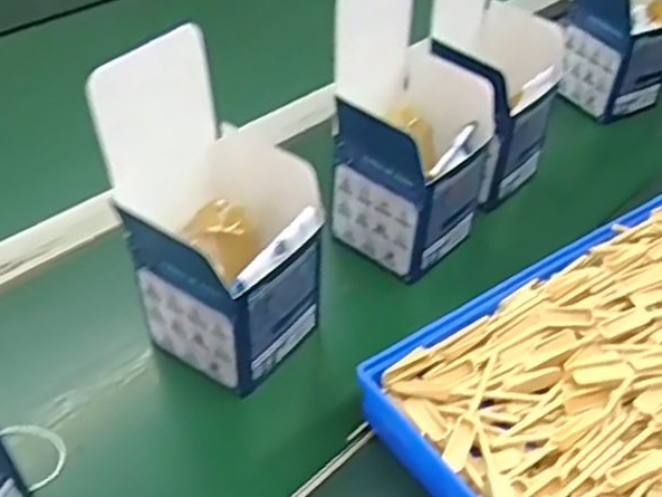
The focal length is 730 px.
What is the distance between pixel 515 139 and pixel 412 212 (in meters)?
0.12

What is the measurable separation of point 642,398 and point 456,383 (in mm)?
108

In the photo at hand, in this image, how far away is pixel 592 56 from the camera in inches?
27.44

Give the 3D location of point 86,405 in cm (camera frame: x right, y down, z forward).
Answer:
(-14.6, 9.6, 44.7)

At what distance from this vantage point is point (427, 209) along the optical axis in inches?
19.36

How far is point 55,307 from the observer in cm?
62.2

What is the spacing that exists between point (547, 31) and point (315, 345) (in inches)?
11.76

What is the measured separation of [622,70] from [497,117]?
22.3cm

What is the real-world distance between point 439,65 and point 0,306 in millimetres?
386

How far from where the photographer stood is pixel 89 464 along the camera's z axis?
0.43m

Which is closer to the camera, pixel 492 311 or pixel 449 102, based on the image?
pixel 492 311

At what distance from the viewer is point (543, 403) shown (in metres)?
0.42

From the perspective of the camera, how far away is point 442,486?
0.38 meters

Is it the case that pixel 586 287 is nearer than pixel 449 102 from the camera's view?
Yes

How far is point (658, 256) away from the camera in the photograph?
20.07 inches

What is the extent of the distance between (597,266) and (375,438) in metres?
0.20

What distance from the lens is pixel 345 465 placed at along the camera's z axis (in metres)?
0.41

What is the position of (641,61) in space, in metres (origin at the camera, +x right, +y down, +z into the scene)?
(0.283, -0.167, 0.669)

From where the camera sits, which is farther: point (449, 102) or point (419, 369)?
point (449, 102)

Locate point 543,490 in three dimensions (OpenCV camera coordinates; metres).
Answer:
(0.114, 0.130, 0.372)

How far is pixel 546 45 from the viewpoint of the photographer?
22.82 inches
